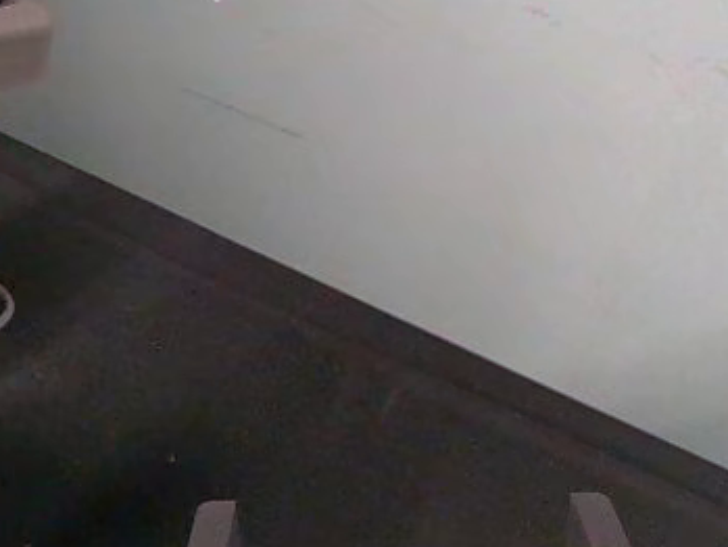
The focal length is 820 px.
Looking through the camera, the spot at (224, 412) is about 33 cm away.
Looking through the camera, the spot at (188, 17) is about 71 cm away.
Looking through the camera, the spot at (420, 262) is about 74 cm away.
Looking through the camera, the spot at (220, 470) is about 31 cm away.
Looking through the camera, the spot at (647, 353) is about 72 cm away.
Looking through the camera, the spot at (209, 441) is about 32 cm away.
